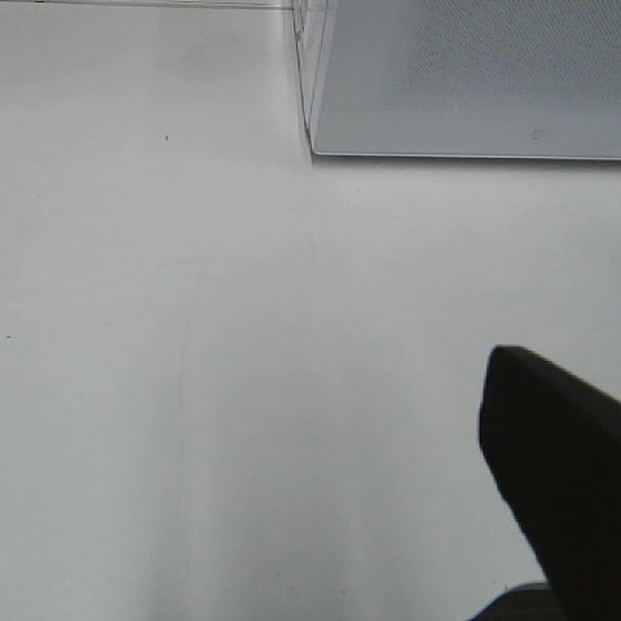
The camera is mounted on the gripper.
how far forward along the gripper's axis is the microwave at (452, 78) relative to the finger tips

393mm.

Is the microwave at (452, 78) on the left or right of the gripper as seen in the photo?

Right.

